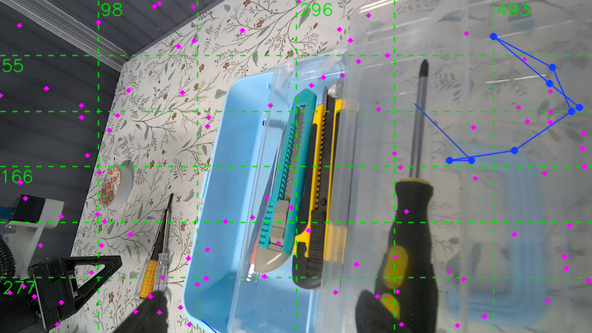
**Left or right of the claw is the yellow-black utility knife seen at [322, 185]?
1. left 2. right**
2

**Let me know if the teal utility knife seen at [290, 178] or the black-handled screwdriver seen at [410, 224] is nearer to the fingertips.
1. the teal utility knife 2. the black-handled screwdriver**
2

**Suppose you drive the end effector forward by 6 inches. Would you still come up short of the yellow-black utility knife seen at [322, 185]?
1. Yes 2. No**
2

